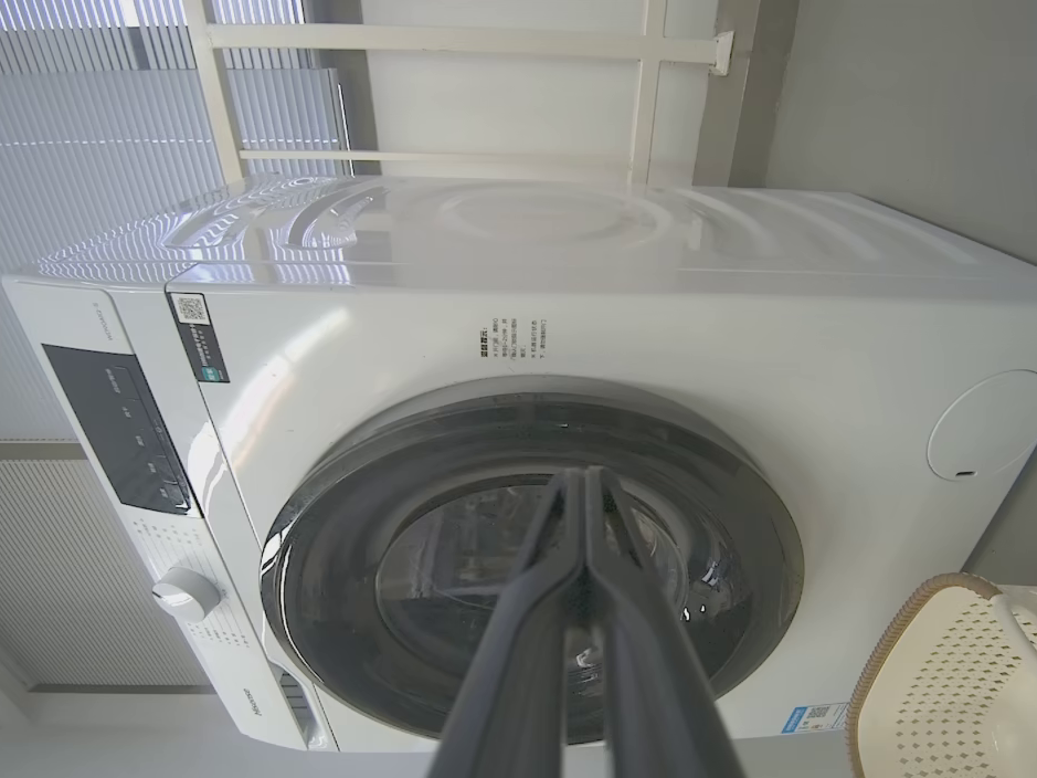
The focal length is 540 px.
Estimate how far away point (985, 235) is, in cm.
50.9
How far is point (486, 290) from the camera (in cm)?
34.4
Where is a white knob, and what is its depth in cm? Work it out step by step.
Position in the image: (187, 595)
Edges: (165, 574), (206, 615)
Size in the image = sqrt((206 - 165)^2 + (615 - 574)^2) = 58 px
Real size: about 5.1 cm
Depth = focal length * real size / size in the image = 540 * 5.1 / 58 = 47.5 cm
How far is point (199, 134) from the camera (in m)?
0.956
